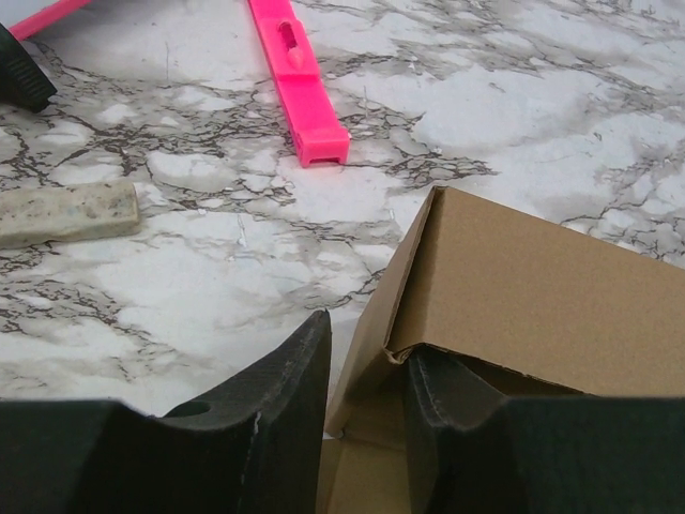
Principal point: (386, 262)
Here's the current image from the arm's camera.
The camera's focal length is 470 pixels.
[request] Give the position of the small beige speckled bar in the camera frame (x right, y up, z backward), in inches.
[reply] [-5.3, 0.6, -6.7]
